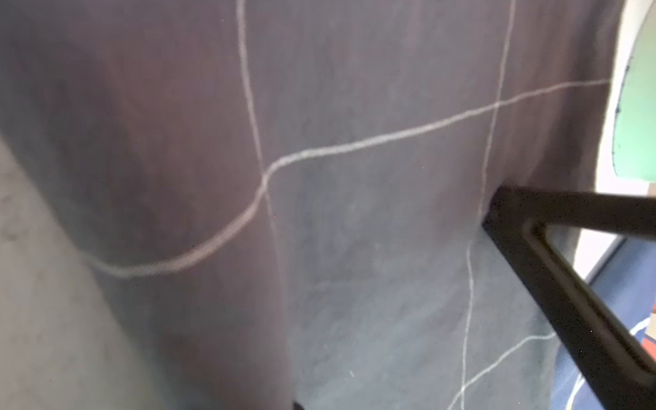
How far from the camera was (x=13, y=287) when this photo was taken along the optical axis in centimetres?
5.5

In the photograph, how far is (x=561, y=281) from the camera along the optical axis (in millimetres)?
126

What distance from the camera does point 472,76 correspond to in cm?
10.5

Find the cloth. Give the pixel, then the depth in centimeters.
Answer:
[365,36], 7.9 centimeters

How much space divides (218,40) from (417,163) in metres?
0.058

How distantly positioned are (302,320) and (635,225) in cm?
9.3

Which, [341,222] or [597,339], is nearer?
[341,222]

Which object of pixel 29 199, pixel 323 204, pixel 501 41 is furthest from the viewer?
pixel 501 41

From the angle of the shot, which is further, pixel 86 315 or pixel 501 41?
pixel 501 41

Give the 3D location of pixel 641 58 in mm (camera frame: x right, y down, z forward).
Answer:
(157, -71, 237)

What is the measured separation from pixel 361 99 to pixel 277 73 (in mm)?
21

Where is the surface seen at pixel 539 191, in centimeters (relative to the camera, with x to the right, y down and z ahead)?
(6.0, -0.4, 13.0)

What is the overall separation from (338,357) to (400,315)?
23mm

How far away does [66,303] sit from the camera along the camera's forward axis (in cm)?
6.2

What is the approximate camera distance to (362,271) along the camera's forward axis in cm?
10.3

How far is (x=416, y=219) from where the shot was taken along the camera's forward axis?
0.110 m

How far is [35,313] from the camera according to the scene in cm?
5.8

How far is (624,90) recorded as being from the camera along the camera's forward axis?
24.2 cm
